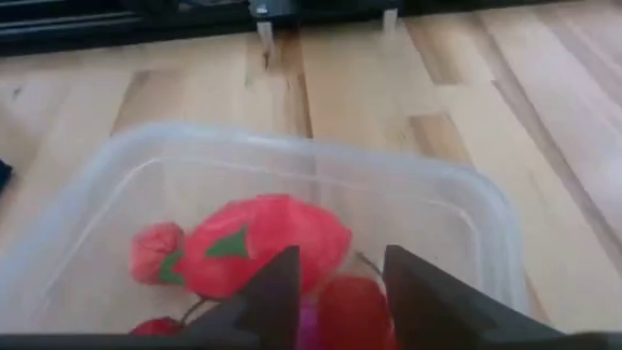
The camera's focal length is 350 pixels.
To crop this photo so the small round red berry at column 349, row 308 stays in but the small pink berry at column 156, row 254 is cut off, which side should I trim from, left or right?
left
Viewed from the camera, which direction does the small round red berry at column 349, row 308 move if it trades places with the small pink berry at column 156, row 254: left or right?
left
